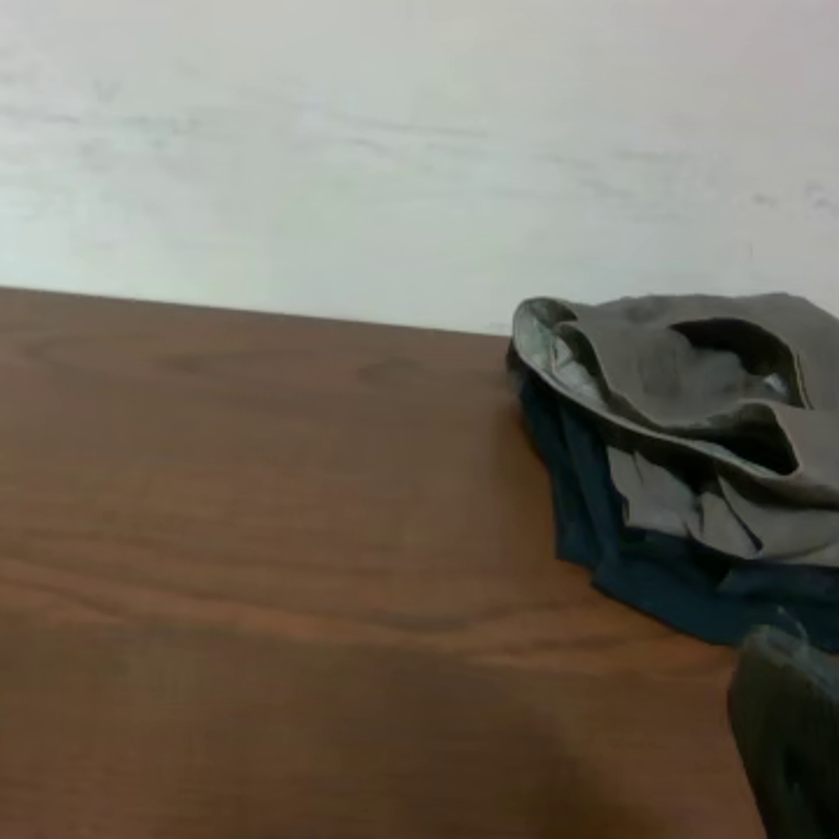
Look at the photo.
Which direction and how far sideways to align the fingertips with the grey shorts located at (802,429) in centimetres? right 18.8
After a 13 centimeters push forward along its pointing axis, is the end effector still shy of the grey shorts located at (802,429)? Yes.
